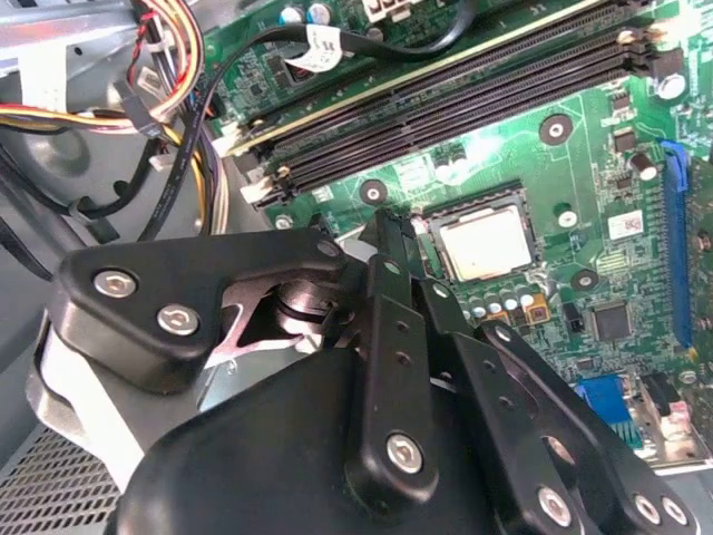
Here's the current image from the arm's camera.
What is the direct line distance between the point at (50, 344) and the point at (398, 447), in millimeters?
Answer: 59 mm.
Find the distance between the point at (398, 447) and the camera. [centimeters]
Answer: 6.4 cm.
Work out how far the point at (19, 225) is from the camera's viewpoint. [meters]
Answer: 0.211 m.
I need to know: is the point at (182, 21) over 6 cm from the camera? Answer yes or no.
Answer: Yes.
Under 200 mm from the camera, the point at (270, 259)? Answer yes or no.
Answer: Yes.
